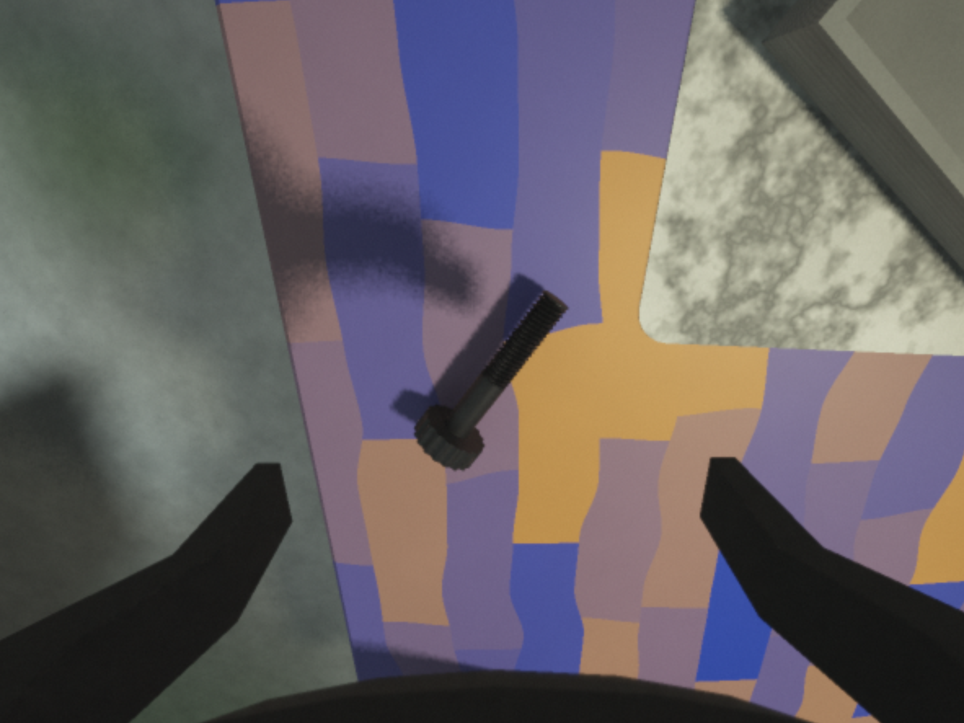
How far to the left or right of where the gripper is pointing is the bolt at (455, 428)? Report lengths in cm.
From here, 1.2 cm left.

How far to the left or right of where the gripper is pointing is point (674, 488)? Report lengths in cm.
From here, 7.3 cm right.

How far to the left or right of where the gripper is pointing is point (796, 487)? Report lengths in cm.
From here, 12.2 cm right.

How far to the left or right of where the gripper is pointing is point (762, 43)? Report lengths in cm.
From here, 7.3 cm right.

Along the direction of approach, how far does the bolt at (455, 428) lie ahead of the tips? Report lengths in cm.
6.6 cm.

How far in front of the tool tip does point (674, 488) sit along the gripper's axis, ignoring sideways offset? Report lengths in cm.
8.6 cm ahead.

